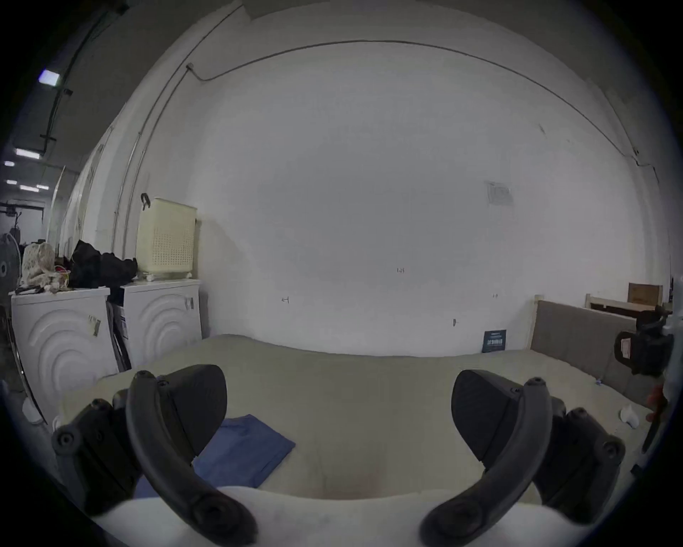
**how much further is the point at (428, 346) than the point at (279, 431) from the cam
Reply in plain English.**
It's 61.9 cm deeper.

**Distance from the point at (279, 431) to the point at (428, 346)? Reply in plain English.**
It's about 91.0 cm.

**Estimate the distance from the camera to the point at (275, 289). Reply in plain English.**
Looks like 116.1 cm.

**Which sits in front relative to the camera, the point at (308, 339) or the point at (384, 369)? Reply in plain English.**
The point at (384, 369) is closest.

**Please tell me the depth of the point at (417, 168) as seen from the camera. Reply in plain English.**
103.5 cm from the camera.

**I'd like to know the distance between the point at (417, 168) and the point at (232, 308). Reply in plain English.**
About 145.6 cm apart.

